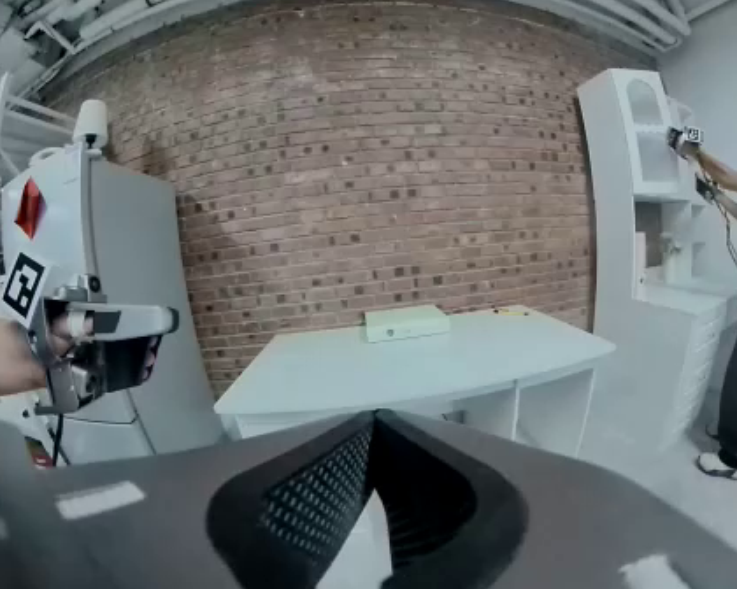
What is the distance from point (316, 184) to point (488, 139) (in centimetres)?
85.5

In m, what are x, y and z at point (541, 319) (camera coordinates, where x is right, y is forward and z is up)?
(0.729, 0.992, -0.113)

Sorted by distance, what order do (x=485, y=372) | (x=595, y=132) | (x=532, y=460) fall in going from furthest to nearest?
1. (x=595, y=132)
2. (x=485, y=372)
3. (x=532, y=460)

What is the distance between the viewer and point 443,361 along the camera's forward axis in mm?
786

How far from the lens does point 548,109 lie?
1065mm

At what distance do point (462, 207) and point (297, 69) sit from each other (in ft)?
3.37

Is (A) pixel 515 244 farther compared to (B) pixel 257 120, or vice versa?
(A) pixel 515 244

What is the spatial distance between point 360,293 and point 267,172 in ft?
2.27

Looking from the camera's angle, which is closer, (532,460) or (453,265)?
(532,460)

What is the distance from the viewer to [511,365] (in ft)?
2.27

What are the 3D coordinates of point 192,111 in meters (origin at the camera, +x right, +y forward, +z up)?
(-0.869, 0.999, 0.877)

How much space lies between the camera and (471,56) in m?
1.00

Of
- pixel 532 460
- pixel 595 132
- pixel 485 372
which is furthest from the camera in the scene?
pixel 595 132

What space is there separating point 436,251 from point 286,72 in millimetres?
1111

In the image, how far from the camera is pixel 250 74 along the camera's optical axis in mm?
981

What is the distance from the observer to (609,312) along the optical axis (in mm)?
1131

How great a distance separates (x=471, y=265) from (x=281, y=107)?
3.801 feet

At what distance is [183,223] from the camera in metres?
1.10

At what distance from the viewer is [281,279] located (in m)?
1.18

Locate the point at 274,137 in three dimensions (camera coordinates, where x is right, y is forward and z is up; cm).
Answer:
(-42.9, 105.5, 70.2)

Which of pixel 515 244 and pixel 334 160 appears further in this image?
pixel 515 244

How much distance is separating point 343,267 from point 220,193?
66.8 centimetres

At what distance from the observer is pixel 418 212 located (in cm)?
115.3
